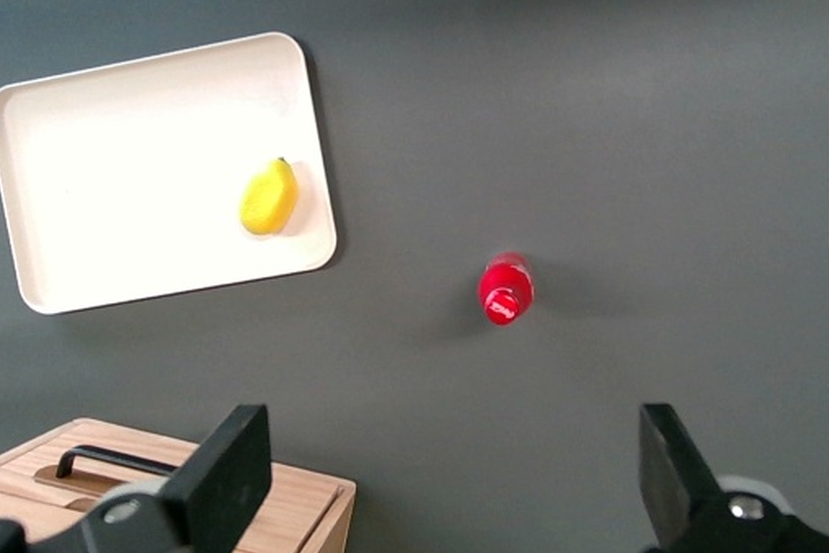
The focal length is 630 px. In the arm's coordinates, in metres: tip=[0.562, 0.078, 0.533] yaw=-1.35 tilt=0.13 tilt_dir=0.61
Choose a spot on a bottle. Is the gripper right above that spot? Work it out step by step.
Bottle: pixel (506, 284)
Going straight down, the gripper lands at: (505, 242)
Gap right in the picture ≈ 0.004 m
Gap up in the picture ≈ -0.027 m
Picture right, in the arm's axes = (cos(yaw), sin(yaw)) = (cos(-1.35), sin(-1.35)) = (0.219, -0.976)
Picture up, in the arm's axes = (-sin(yaw), cos(yaw)) = (0.976, 0.219)
Move = gap right × picture right + gap up × picture up = 0.004 × (0.219, -0.976) + (-0.027) × (0.976, 0.219) = (-0.025, -0.010) m
Goal = tip + move = (0.562, 0.078) + (-0.025, -0.010) = (0.537, 0.068) m
Length of the move = √((-0.025)² + (-0.010)²) = 0.027 m
Lined up (within 0.02 m)? 0.027 ≥ 0.02, so no
